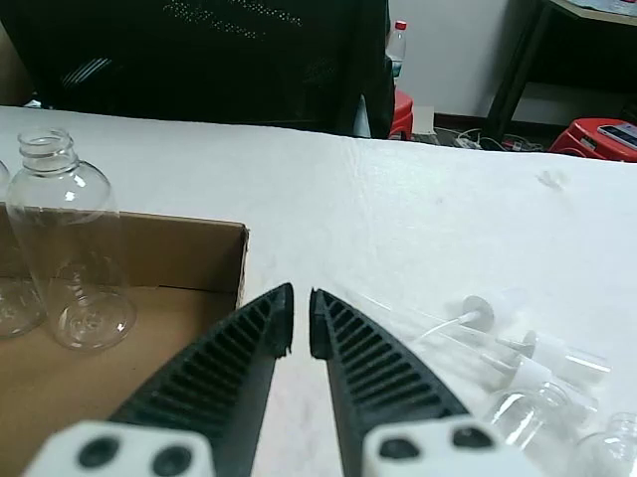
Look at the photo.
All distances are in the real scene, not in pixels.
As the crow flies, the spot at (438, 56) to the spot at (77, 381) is 1713 millimeters.
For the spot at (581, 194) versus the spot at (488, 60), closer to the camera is the spot at (581, 194).
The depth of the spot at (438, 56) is 1684 millimeters.
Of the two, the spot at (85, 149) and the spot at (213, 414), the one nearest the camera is the spot at (213, 414).
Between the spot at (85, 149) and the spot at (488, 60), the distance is 1617 millimeters.
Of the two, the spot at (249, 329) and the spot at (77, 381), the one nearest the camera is the spot at (249, 329).
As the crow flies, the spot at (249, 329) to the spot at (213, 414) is 32 millimeters.
